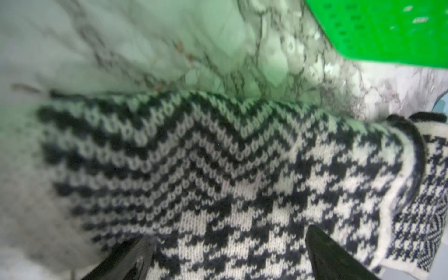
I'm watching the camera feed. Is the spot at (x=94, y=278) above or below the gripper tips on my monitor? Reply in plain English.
In the shot, the spot at (x=94, y=278) is below the gripper tips.
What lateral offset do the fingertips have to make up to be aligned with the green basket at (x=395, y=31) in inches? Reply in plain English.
With respect to the gripper tips, the lateral displacement of the green basket at (x=395, y=31) is 3.7 inches right.
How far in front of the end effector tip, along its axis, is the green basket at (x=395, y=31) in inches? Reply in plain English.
Along the tool axis, the green basket at (x=395, y=31) sits beyond the tool tip by 1.6 inches.
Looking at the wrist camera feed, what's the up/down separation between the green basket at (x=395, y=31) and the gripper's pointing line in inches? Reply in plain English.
Seen from the wrist camera, the green basket at (x=395, y=31) sits off the gripper axis vertically, at 4.0 inches up.
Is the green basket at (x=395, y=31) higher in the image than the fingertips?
Yes.
